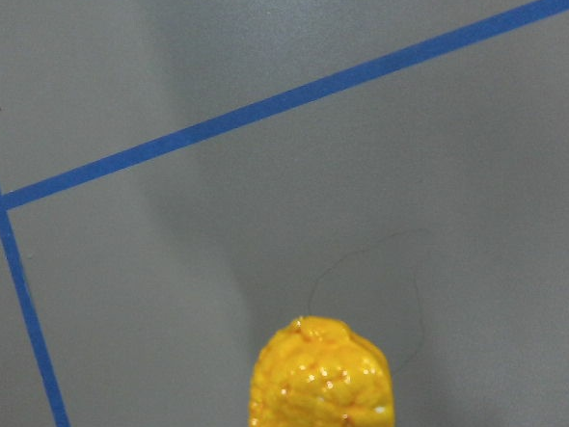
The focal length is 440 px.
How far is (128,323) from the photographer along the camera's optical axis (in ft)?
0.908

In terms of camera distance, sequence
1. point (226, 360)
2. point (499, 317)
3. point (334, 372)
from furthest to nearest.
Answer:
point (226, 360), point (499, 317), point (334, 372)

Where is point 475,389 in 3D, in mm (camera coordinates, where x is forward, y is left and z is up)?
(248, -107, -98)

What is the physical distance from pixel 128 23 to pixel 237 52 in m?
0.070

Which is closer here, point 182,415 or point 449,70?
point 449,70

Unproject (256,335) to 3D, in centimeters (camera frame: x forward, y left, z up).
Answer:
(26.6, 1.7, -7.4)

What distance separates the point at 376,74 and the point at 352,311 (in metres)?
0.135

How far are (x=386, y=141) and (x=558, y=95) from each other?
0.302 ft

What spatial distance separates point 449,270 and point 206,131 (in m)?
0.161

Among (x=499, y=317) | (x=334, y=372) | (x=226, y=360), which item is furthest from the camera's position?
(x=226, y=360)

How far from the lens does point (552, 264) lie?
0.780 ft

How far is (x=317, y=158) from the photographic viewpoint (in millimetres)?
256

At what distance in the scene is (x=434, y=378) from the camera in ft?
0.829

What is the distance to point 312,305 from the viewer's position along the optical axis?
260 mm

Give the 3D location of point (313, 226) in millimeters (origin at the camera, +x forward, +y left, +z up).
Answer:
(259, -17, -8)

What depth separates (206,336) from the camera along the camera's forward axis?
270 mm

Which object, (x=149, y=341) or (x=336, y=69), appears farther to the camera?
(x=149, y=341)

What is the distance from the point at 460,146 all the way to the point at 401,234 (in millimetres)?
58

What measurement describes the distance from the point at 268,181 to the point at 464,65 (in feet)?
0.408

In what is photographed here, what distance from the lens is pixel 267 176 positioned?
10.25 inches

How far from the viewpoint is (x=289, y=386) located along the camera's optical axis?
14.4 centimetres

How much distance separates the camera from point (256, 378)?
15.5 centimetres
